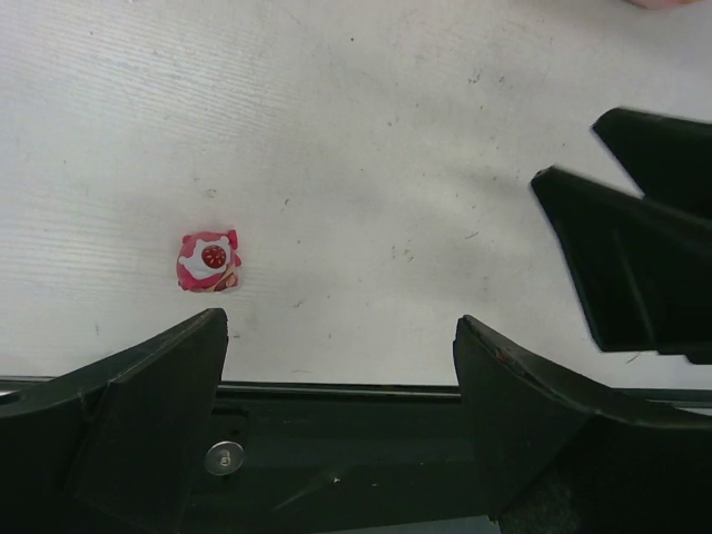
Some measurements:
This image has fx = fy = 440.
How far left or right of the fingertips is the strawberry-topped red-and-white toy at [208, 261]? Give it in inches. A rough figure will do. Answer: 3 in to the left
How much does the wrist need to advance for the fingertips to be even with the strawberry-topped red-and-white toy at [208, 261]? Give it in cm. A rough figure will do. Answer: ~8 cm
